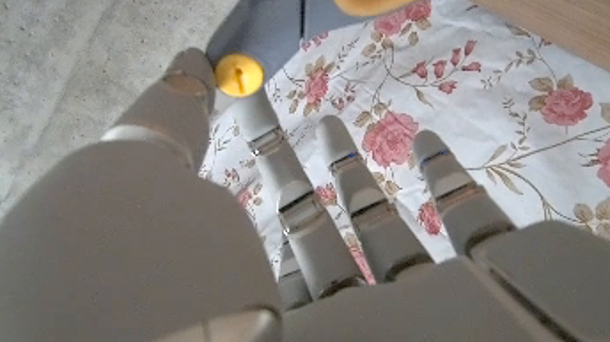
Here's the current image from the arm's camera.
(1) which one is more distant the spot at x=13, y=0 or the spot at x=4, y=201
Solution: The spot at x=4, y=201
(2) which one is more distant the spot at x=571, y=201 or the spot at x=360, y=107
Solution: The spot at x=360, y=107
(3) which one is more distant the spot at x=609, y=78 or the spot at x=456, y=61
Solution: The spot at x=456, y=61
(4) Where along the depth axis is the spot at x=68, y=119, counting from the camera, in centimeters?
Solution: Roughly 89.0 centimetres
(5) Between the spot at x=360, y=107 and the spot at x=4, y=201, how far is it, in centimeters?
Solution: Roughly 86.2 centimetres
